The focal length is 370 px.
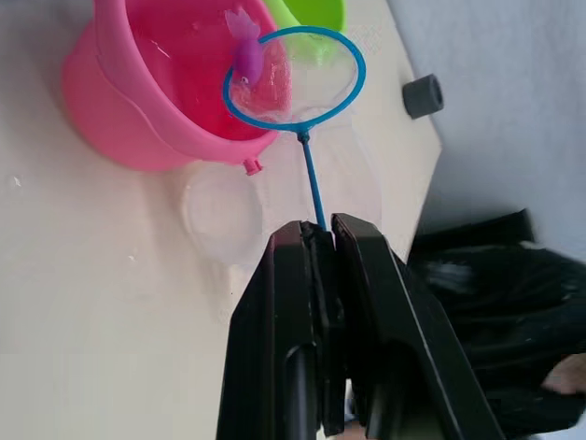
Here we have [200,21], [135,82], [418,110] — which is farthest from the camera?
[418,110]

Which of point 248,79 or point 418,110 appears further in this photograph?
point 418,110

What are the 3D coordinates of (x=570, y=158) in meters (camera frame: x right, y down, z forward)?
(0.585, -0.130, 0.775)

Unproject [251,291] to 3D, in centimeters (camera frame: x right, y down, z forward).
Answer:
(-0.8, 1.3, 6.7)

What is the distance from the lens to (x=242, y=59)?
0.619 ft

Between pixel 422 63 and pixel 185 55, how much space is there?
0.64 meters

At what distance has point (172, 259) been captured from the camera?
0.26 meters

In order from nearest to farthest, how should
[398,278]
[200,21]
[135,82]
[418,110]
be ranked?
[398,278]
[135,82]
[200,21]
[418,110]

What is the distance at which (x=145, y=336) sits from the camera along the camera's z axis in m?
0.24

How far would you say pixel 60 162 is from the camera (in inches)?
8.24

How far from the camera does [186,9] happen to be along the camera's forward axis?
0.699 ft

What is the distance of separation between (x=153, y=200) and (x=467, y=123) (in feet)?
2.45

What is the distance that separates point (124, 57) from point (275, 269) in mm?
131

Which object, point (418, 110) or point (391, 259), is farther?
point (418, 110)

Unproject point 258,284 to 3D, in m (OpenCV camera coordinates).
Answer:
(-0.006, 0.012, 0.067)

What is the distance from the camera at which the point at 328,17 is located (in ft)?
0.96

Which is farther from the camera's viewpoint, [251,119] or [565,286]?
[565,286]

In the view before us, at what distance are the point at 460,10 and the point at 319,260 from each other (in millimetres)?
771

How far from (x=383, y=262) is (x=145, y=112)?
0.14 meters

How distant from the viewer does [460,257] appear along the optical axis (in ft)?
2.71

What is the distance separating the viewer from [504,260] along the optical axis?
0.83 meters

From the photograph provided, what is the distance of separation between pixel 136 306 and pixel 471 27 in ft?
2.44

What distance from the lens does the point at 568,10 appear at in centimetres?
61.4
